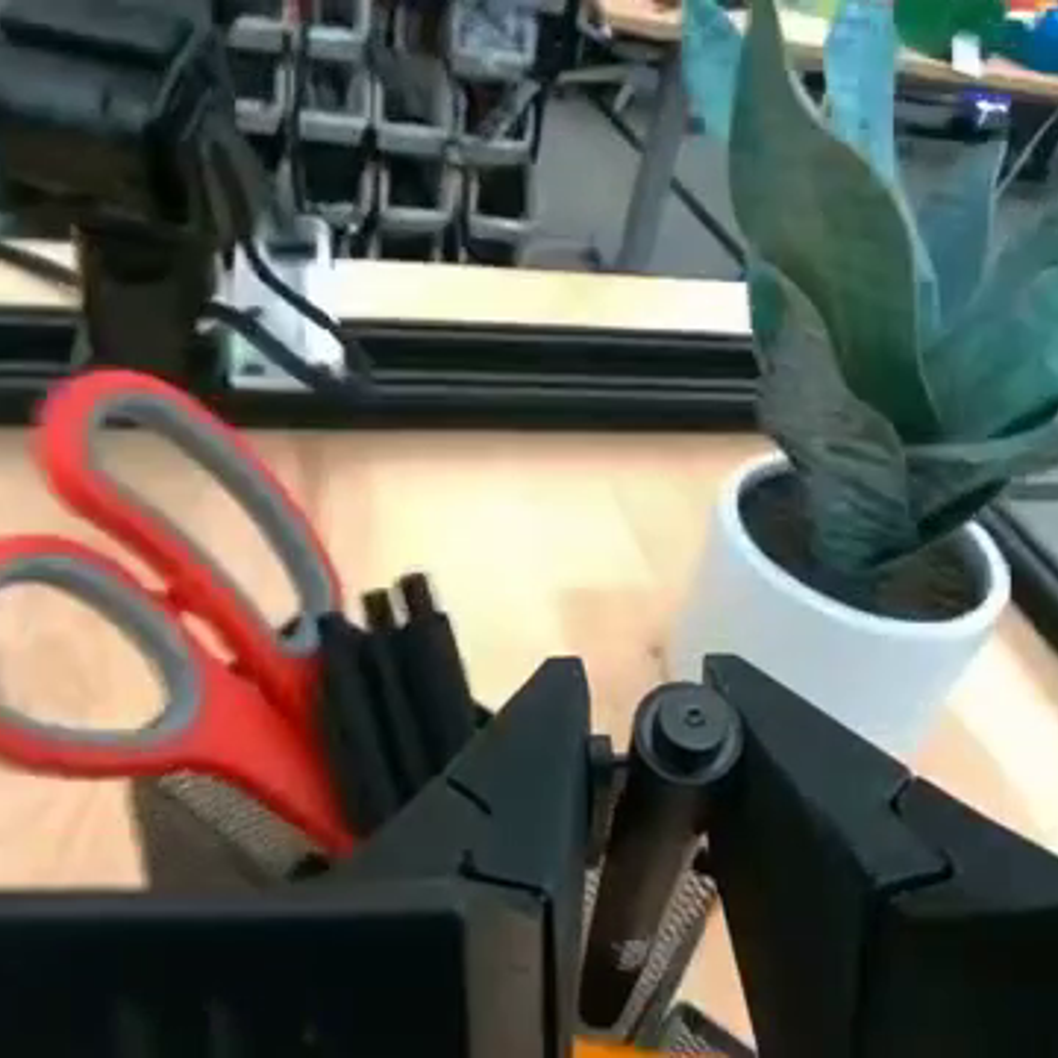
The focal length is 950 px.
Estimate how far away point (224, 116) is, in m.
0.360
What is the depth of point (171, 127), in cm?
33.1
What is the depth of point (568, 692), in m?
0.094
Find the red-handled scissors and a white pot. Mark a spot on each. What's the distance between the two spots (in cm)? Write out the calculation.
Red-handled scissors: pixel (230, 733), depth ~ 17.1 cm
White pot: pixel (871, 665), depth ~ 28.4 cm
Gap in the image plane ~ 15.5 cm
Depth gap = 28.4 - 17.1 = 11.3 cm
Distance = sqrt(gap in the image plane**2 + depth gap**2) = sqrt(15.5**2 + 11.3**2) = 19.2 cm
